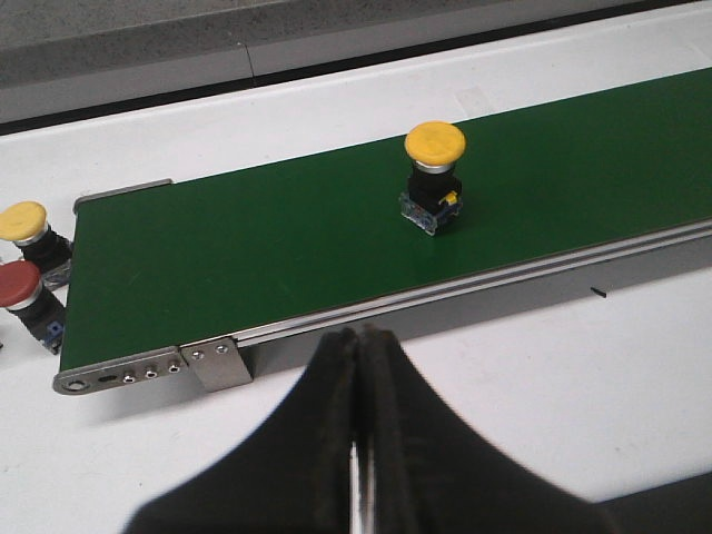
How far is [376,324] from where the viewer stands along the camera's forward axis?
0.43 m

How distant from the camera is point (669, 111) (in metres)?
0.45

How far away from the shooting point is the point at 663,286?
43.3 cm

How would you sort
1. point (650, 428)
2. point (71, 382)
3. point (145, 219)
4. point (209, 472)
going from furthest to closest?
1. point (145, 219)
2. point (650, 428)
3. point (71, 382)
4. point (209, 472)

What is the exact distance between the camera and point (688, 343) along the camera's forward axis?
15.83 inches

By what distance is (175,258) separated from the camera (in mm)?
395

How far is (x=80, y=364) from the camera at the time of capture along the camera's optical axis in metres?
0.35

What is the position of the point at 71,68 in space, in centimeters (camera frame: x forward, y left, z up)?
(56.2, 29.1, 17.8)

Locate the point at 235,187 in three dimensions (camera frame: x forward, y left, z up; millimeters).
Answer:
(434, 97, 44)

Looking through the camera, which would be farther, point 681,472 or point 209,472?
point 681,472

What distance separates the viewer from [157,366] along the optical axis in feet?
1.15

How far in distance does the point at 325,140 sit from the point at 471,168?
189 millimetres

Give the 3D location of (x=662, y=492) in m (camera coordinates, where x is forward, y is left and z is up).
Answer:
(0.346, -0.192, -0.157)

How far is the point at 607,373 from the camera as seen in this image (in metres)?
0.39

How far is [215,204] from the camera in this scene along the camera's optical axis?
1.394ft

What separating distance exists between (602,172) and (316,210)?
0.22 meters

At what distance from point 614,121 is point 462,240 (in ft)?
0.58

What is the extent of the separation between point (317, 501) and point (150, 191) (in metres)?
0.41

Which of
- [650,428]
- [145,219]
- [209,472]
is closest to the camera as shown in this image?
[209,472]

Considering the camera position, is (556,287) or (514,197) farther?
(556,287)

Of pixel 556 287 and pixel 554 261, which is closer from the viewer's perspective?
pixel 554 261

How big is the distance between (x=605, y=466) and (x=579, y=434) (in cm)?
2.4
